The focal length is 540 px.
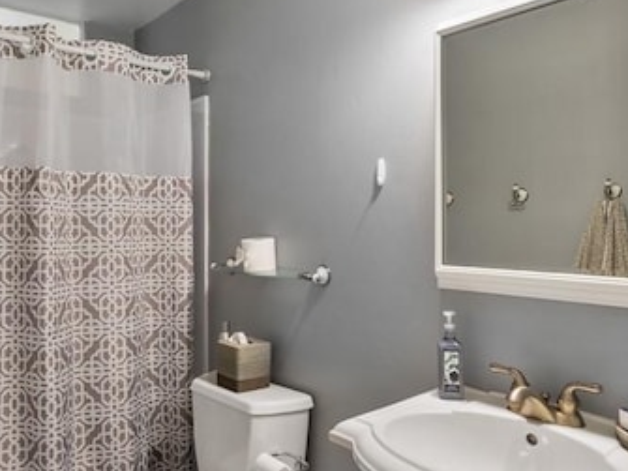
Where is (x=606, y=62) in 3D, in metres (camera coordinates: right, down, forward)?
(0.61, -0.36, 1.17)

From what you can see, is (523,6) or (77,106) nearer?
(523,6)

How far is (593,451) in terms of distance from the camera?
3.45 feet

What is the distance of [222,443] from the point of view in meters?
1.86

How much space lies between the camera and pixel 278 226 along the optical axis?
199 cm

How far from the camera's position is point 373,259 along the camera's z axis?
5.40 ft

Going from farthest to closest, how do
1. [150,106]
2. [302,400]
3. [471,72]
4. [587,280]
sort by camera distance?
1. [150,106]
2. [302,400]
3. [471,72]
4. [587,280]

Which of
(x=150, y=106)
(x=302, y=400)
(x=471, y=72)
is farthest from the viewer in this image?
(x=150, y=106)

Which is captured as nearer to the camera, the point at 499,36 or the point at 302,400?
the point at 499,36

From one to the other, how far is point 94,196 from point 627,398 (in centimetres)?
177

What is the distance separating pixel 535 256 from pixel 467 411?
0.39 metres

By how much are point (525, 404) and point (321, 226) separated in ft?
2.80

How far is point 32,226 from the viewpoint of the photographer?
1.84m

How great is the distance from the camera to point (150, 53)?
106 inches

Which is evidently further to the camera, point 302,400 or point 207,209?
point 207,209

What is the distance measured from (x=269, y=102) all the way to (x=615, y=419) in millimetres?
1471

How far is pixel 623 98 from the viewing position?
3.76 ft

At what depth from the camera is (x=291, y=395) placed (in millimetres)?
1845

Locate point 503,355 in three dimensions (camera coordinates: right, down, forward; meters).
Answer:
(0.46, 0.30, 1.34)

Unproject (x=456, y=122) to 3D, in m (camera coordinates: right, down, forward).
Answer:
(0.37, -0.29, 1.43)

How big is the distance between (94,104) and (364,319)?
1.29 meters

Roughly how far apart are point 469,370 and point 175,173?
1412 millimetres

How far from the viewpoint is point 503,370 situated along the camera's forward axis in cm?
127
